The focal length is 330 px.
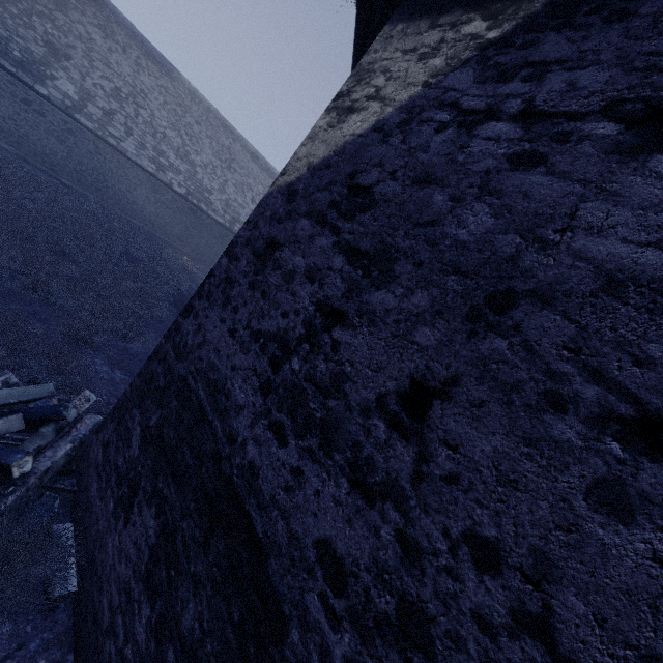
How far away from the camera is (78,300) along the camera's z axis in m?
7.21

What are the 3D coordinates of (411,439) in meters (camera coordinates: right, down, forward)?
(0.44, 0.59, 1.81)

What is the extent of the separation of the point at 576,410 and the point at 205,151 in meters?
26.4

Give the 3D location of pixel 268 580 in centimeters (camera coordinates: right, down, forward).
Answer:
(-39, 154, 205)

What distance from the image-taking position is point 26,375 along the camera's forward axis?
479 centimetres

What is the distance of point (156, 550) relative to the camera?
278 centimetres

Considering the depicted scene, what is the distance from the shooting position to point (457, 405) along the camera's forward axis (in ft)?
5.67

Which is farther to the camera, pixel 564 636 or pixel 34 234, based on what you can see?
pixel 34 234

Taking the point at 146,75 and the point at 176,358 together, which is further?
the point at 146,75

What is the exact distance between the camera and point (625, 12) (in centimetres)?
199

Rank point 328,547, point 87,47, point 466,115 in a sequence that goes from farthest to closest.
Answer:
point 87,47 > point 466,115 > point 328,547

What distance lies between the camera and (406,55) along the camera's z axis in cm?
324

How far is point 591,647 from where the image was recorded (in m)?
1.18

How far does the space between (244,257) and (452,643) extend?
3.46m

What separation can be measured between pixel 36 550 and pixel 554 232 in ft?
16.9

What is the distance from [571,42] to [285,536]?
12.0 feet

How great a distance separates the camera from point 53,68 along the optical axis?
15.9 m

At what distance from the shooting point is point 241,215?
24016 mm

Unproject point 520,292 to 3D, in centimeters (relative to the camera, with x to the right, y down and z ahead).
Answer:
(100, -20, 175)

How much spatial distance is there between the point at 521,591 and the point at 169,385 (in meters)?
3.45

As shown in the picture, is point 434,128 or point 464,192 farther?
point 434,128

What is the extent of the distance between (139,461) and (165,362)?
3.58 feet

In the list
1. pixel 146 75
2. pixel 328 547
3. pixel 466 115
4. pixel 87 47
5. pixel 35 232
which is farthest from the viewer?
pixel 146 75
